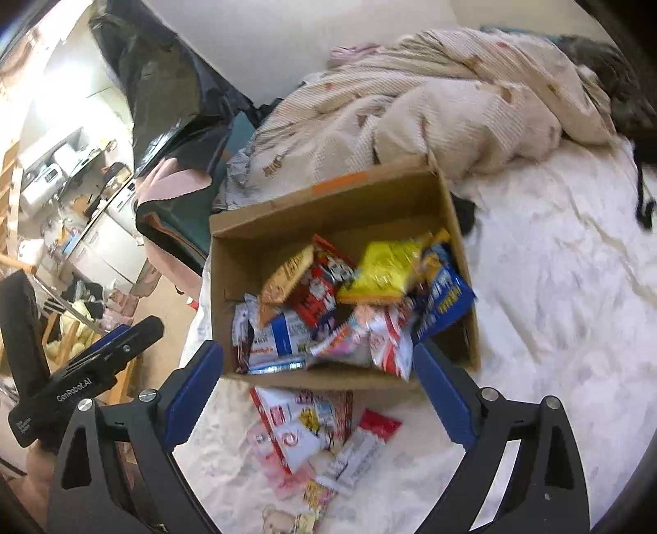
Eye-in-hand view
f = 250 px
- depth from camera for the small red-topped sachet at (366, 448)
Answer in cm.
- 21.3cm
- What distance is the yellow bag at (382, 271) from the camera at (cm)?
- 22.6cm
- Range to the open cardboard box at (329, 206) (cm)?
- 26.6cm
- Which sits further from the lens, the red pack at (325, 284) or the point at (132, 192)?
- the point at (132, 192)
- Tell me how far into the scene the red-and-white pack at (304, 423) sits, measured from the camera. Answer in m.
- 0.228m
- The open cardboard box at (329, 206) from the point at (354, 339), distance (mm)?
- 141mm
